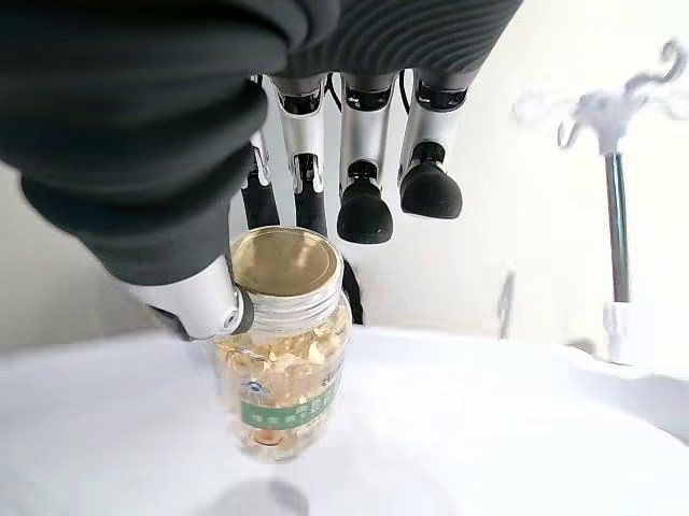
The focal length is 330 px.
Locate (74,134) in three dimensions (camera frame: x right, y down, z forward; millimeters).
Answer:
(-29, -14, 37)

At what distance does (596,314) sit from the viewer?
0.536 metres

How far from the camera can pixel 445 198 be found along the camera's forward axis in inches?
4.13

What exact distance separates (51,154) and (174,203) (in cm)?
1.4

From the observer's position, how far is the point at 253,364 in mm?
95

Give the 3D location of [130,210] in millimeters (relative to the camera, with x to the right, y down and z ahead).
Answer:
(-28, -7, 44)

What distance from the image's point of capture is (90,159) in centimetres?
3.8

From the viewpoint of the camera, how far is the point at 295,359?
0.098 m

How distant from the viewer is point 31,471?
0.223 meters

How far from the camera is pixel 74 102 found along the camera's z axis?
1.38 inches

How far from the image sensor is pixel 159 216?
46 millimetres
